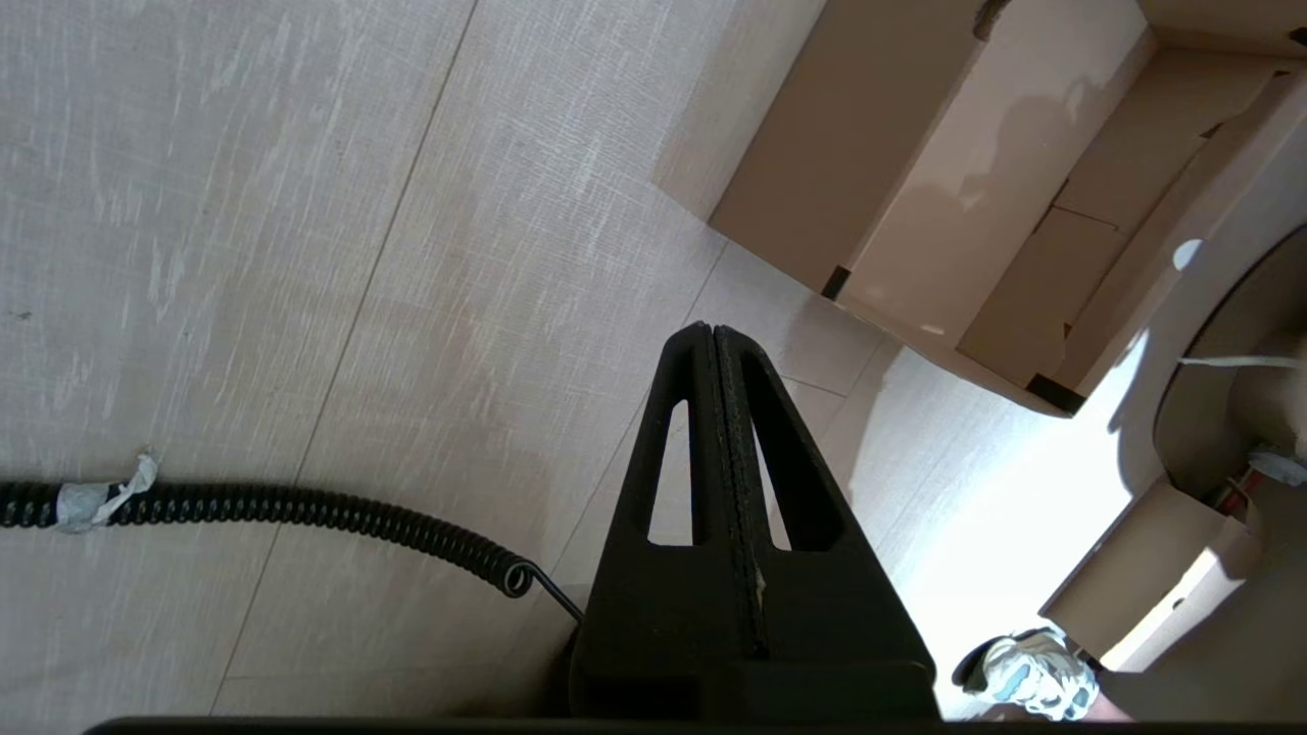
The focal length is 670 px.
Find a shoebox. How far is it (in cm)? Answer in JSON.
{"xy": [1009, 151], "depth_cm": 51.8}
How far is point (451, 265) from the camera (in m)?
0.370
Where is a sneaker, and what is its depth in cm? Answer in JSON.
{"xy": [1023, 670], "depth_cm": 99.3}
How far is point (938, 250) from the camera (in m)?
0.537
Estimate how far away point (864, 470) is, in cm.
65.0
